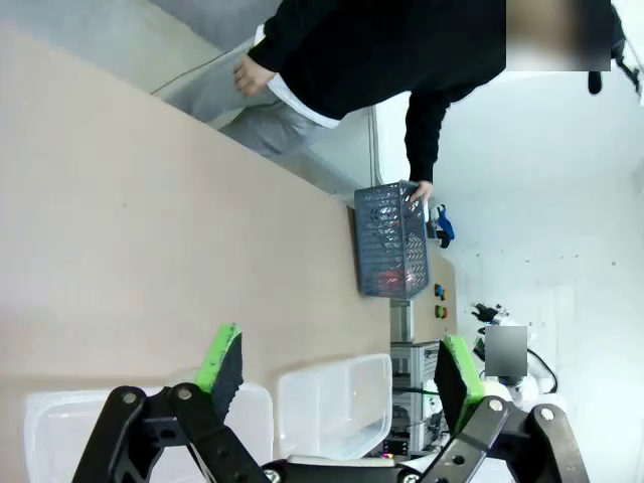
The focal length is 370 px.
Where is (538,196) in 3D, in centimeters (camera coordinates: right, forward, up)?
(189.7, 278.6, 43.9)

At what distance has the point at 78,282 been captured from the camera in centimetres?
35.6

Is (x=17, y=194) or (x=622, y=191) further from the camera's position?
(x=622, y=191)

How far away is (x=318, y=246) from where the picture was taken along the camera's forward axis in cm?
79.7

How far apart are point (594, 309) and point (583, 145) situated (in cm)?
133.9

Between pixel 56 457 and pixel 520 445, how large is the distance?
1.469ft

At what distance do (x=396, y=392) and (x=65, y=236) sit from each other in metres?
1.95

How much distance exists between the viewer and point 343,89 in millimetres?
792

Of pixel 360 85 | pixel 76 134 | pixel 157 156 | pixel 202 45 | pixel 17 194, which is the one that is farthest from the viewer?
pixel 202 45

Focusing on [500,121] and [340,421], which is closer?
[340,421]

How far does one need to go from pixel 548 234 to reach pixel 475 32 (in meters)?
2.71

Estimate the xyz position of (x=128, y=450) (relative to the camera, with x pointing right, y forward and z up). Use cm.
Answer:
(-5.3, 7.9, -5.6)

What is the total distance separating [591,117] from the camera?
208.4cm

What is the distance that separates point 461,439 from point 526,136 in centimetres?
298.5

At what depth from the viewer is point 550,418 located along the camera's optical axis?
85 millimetres

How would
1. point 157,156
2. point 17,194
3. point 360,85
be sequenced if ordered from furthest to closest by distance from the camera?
point 360,85
point 157,156
point 17,194

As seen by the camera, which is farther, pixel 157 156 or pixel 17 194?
pixel 157 156

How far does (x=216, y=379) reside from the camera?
0.11 meters

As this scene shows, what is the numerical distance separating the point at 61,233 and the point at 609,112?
10.140ft

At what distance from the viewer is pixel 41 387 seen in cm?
29.3

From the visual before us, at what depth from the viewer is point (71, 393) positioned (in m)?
0.32

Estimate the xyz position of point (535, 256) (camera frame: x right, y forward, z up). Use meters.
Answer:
(1.836, 2.766, -0.079)

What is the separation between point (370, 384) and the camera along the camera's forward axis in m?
0.94
